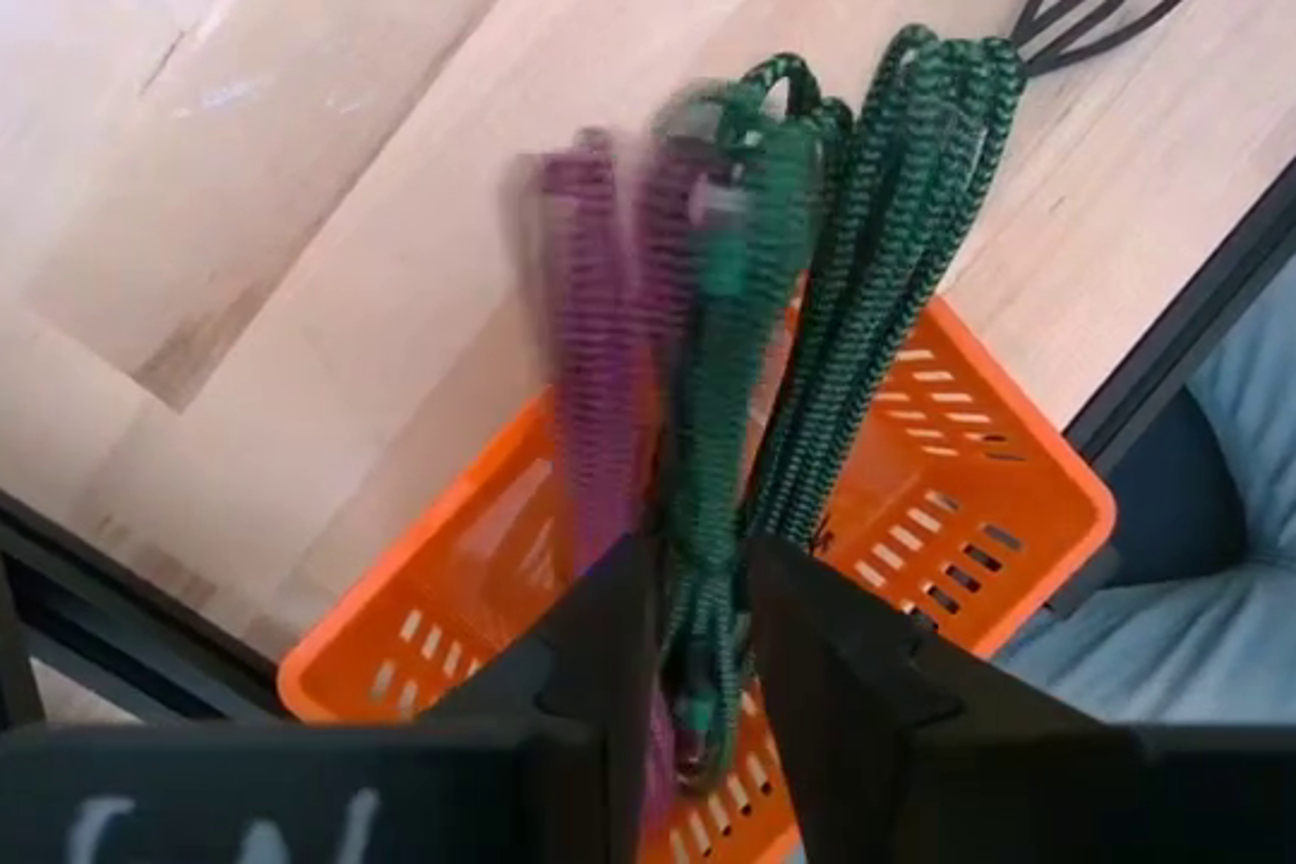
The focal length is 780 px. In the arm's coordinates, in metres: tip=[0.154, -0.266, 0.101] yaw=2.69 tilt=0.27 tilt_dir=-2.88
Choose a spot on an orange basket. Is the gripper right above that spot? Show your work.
Orange basket: pixel (956, 519)
Going straight down, the gripper lands at: (679, 538)
Gap right in the image: about 0.087 m
Gap up in the image: about -0.018 m (as if seen from straight overhead; perspective puts the point's pixel above the landing spot)
Image right, in the arm's axes = (cos(yaw), sin(yaw)) = (cos(2.69), sin(2.69)) = (-0.900, 0.436)
Image up, in the arm's axes = (-sin(yaw), cos(yaw)) = (-0.436, -0.900)
Move = gap right * image right + gap up * image up = 0.087 * (-0.900, 0.436) + (-0.018) * (-0.436, -0.900) = (-0.070, 0.054) m
Target = tip + move = (0.154, -0.266) + (-0.070, 0.054) = (0.084, -0.212) m
Distance to move = sqrt((-0.070)^2 + 0.054^2) = 0.088 m
Lined up (within 0.02 m)? 0.088 >= 0.02, so no
